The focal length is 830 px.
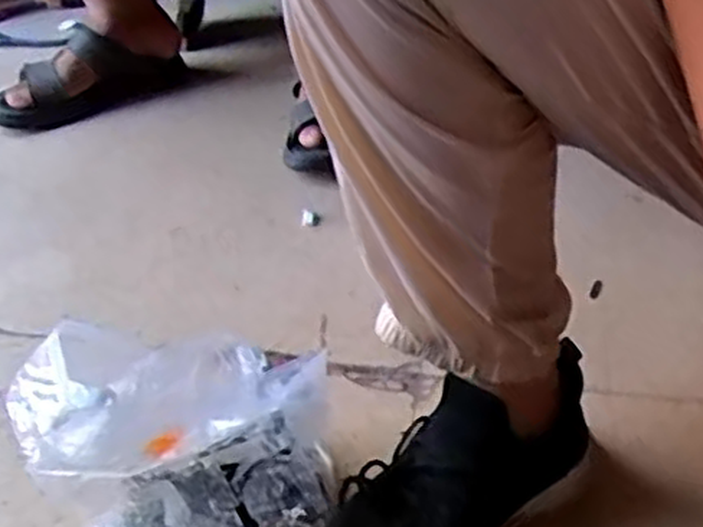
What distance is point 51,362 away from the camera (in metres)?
0.485

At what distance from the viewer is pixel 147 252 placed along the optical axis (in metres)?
0.835

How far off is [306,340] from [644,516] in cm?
30.8

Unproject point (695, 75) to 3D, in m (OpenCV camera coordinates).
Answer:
(0.129, -0.071, 0.319)

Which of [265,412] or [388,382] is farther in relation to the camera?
[388,382]

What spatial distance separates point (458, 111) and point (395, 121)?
30 millimetres

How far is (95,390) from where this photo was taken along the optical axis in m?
0.541

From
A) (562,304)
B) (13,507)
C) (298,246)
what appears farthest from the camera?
(298,246)

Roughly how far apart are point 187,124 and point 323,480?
60.0cm

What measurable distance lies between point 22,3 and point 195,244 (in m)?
0.754

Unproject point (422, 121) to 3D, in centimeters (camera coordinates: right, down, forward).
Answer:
(3.3, -6.5, 38.5)

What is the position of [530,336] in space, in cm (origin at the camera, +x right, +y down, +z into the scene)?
(10.6, 4.3, 49.8)

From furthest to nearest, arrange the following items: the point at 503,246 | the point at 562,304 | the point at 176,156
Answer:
the point at 176,156
the point at 562,304
the point at 503,246

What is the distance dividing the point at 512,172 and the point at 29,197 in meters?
0.681

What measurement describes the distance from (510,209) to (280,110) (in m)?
0.667

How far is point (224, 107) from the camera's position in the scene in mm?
1100

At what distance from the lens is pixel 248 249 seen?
0.852m

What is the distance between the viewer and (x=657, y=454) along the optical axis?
623 mm

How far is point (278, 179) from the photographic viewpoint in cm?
95.7

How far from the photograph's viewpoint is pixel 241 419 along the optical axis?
489 mm

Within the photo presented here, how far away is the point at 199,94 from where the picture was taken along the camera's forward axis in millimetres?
1136

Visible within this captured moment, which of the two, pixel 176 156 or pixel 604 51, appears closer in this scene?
pixel 604 51

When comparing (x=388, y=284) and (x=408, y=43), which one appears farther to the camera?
(x=388, y=284)
